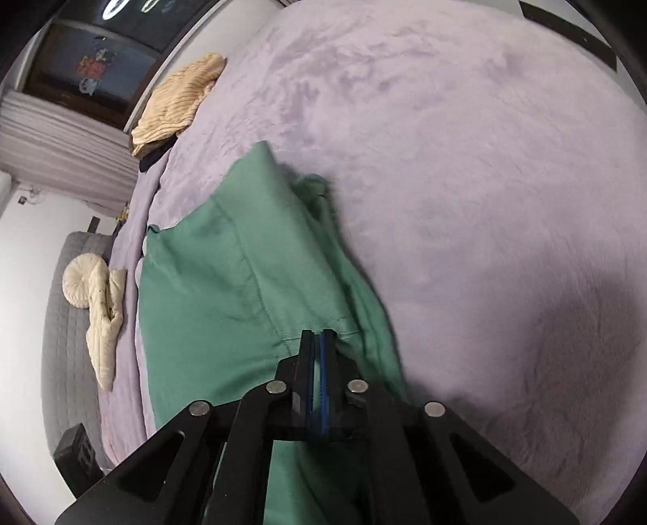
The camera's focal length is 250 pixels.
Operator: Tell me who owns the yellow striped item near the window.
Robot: I can't tell who owns it from the photo.
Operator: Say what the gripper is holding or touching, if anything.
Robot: The gripper's jaws appear to be closed on a piece of green fabric.
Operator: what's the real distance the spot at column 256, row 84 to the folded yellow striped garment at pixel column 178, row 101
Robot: About 22.0 in
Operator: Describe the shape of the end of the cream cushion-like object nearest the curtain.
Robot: That end is round, like a disc.
